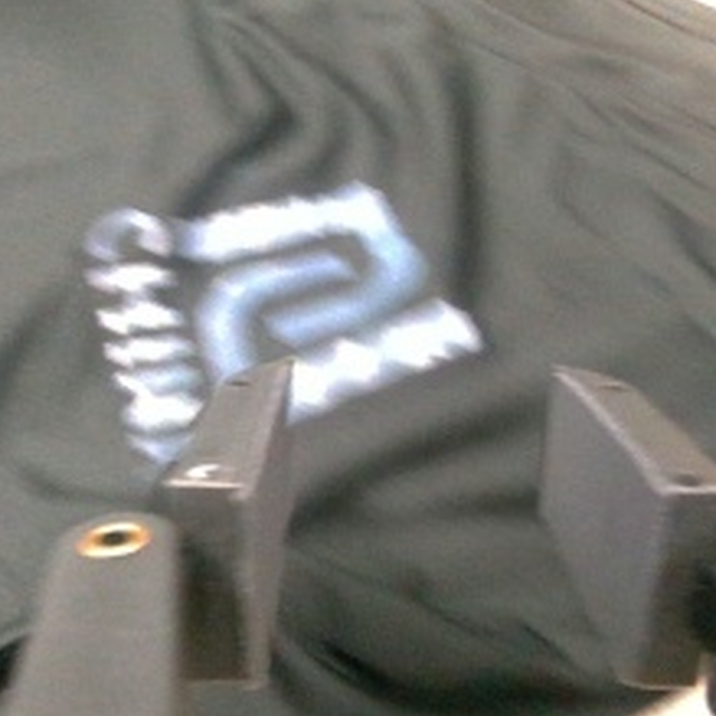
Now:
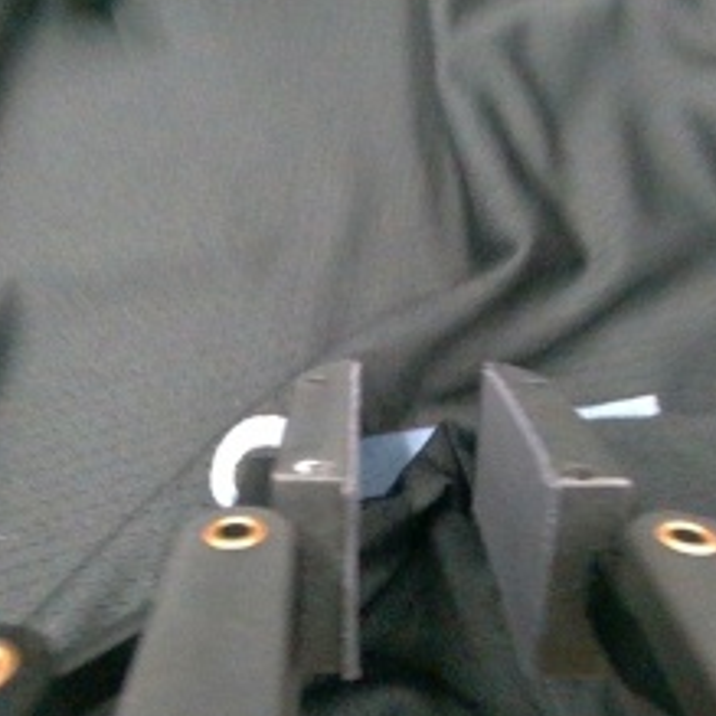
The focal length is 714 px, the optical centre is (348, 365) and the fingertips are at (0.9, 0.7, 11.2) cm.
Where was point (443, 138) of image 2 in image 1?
[219, 78]
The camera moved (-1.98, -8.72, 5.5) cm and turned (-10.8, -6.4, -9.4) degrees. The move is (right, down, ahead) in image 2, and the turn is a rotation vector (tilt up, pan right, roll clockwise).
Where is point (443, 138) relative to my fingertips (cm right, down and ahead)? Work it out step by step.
Same point in image 1: (219, 78)
Lens distortion: small
With the camera's turn undone = (219, 78) rotated by (10.8, 6.4, 9.4) degrees = (355, -101)
Parallax in y = -101 - 138 = -239 px
Pixels from centre = -101 - 365 = -466 px
Depth = (focal length · move down - pixels from centre · move ahead) / parallax = (714 · (-8.72) - (-466) · 5.5) / (-239) = (-6226.08 - (-2563)) / (-239) = -3663.08 / (-239) = 15.3 cm
Right of the camera = (x - centre x) · depth / focal length = (443 - 348) · 15.3 / 714 = 2.0 cm
Down from the camera = (y - centre y) · depth / focal length = (138 - 365) · 15.3 / 714 = -4.9 cm
Offset = (right, down, depth) - fingertips = (2.0, -4.9, 15.3) - (0.9, 0.7, 11.2) = (1.1, -5.6, 4.1) cm
Between the fingers? no
